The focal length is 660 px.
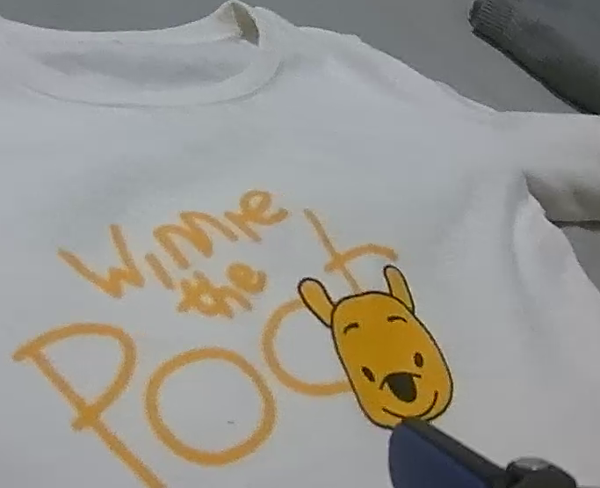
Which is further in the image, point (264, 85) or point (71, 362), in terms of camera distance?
point (264, 85)

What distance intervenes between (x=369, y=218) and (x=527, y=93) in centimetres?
23.3

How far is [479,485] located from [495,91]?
0.34 metres

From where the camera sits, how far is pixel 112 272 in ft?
0.63

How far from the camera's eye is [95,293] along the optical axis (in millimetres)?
185

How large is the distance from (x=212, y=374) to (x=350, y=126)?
0.15 m

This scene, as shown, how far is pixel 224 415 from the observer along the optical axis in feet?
0.58

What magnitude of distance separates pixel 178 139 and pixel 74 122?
0.130 ft

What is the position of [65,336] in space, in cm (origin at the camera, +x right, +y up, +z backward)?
(-6.4, -2.5, -17.2)

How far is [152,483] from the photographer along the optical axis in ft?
0.51

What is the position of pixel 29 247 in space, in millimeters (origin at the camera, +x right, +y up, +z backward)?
(-80, -1, -185)

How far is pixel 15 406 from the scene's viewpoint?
15.3 centimetres

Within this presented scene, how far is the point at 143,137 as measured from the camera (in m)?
0.24

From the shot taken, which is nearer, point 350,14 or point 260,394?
point 260,394

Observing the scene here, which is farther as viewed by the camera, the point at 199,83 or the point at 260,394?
the point at 199,83

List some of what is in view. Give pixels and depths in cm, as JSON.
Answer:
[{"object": "white long-sleeved shirt", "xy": [96, 193], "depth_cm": 20.9}]

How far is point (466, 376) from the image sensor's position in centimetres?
22.1

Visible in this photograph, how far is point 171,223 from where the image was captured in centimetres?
21.4
